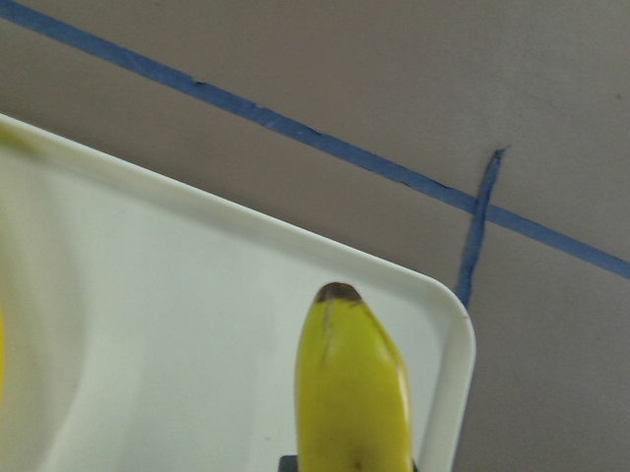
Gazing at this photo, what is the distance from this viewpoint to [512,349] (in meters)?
0.25

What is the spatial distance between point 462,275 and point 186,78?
17.6 centimetres

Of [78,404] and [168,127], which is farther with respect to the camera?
[168,127]

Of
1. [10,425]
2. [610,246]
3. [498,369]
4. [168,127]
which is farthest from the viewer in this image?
[610,246]

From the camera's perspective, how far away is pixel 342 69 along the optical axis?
0.25 meters

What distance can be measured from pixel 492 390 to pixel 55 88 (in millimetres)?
264

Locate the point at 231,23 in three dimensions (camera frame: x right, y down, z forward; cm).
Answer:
(-4.3, -11.1, 23.6)

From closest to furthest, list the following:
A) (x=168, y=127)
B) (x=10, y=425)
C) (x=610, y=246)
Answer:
1. (x=10, y=425)
2. (x=168, y=127)
3. (x=610, y=246)

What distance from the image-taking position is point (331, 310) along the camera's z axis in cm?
13.3

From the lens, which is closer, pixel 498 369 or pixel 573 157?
pixel 498 369

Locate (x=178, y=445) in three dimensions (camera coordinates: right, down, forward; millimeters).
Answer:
(-60, 91, 200)

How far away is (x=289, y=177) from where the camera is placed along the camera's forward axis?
0.23 meters

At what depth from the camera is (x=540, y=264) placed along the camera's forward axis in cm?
26.3

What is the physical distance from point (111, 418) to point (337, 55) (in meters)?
0.21

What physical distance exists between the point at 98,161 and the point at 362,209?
0.420 ft

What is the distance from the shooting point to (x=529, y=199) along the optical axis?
0.875 ft

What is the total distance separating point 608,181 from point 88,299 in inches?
11.81

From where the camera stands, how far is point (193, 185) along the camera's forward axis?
8.64 inches

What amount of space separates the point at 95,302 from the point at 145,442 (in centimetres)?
6.4

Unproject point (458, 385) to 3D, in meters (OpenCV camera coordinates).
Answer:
(0.071, 0.074, 0.229)

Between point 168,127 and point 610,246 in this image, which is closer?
point 168,127

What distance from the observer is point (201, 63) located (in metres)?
0.23

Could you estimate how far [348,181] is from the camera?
0.787 feet
